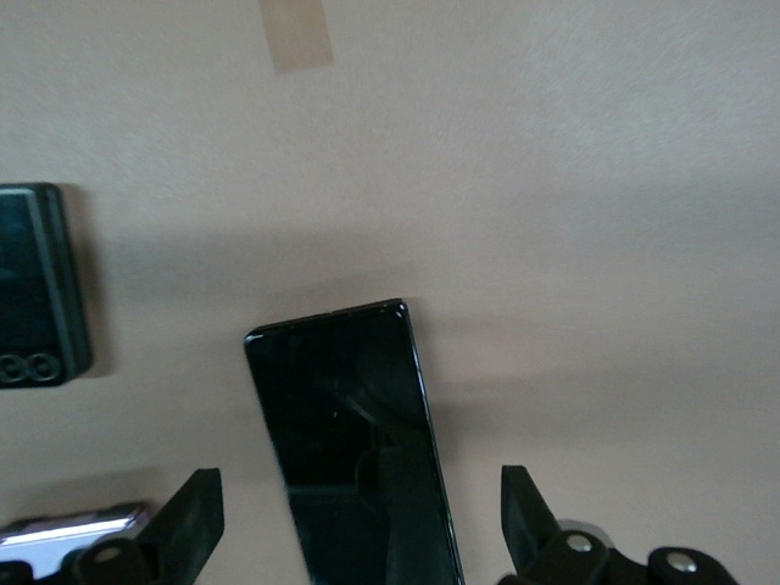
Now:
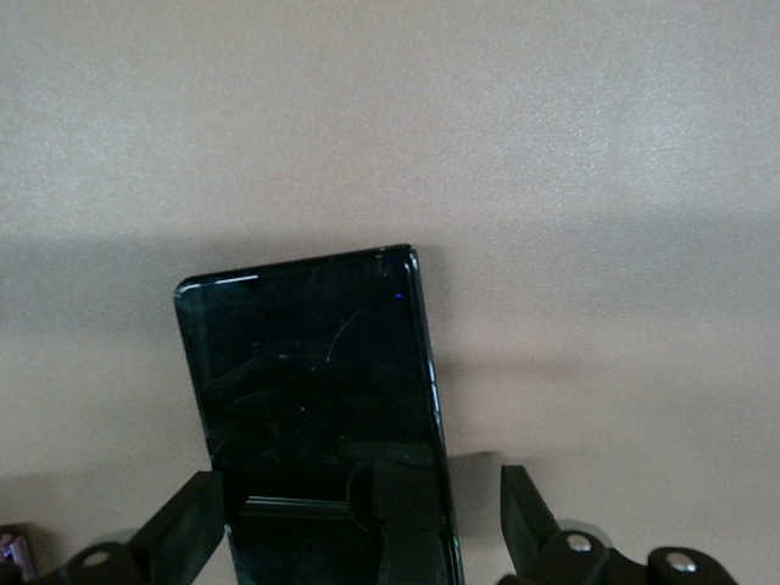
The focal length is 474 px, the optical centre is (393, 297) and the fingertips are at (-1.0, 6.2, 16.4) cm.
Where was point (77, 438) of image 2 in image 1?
[178, 439]
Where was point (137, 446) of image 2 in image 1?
[221, 443]
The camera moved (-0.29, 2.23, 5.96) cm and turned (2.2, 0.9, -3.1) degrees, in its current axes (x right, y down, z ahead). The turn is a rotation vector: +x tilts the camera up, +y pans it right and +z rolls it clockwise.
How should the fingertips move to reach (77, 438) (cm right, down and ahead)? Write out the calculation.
Same point in image 1: (178, 439)
Lens distortion: small
With the camera's turn undone = (178, 439) rotated by (-2.2, -0.9, 3.1) degrees = (158, 448)
Parallax in x = 158 - 77 = 81 px
Pixels from centre = 158 - 393 = -235 px
Depth = (focal length * move right - pixels from centre * move ahead) / parallax = (474 * (-0.29) - (-235) * 5.96) / 81 = (-137.46 - (-1400.6)) / 81 = 1263.14 / 81 = 15.6 cm
Right of the camera = (x - centre x) * depth / focal length = (77 - 393) * 15.6 / 474 = -10.4 cm
Down from the camera = (y - centre y) * depth / focal length = (438 - 297) * 15.6 / 474 = 4.6 cm
Offset = (right, down, depth) - fingertips = (-10.4, 4.6, 15.6) - (-1.0, 6.2, 16.4) = (-9.4, -1.6, -0.8) cm
If I closed now, would that point be between the fingertips? no
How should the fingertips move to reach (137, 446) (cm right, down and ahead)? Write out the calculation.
Same point in image 1: (221, 443)
Lens distortion: small
With the camera's turn undone = (221, 443) rotated by (-2.2, -0.9, 3.1) degrees = (202, 454)
Parallax in x = 202 - 137 = 65 px
Pixels from centre = 202 - 393 = -191 px
Depth = (focal length * move right - pixels from centre * move ahead) / parallax = (474 * (-0.29) - (-191) * 5.96) / 65 = (-137.46 - (-1138.36)) / 65 = 1000.9 / 65 = 15.4 cm
Right of the camera = (x - centre x) * depth / focal length = (137 - 393) * 15.4 / 474 = -8.3 cm
Down from the camera = (y - centre y) * depth / focal length = (446 - 297) * 15.4 / 474 = 4.8 cm
Offset = (right, down, depth) - fingertips = (-8.3, 4.8, 15.4) - (-1.0, 6.2, 16.4) = (-7.3, -1.4, -1.0) cm
If I closed now, would that point be between the fingertips? no
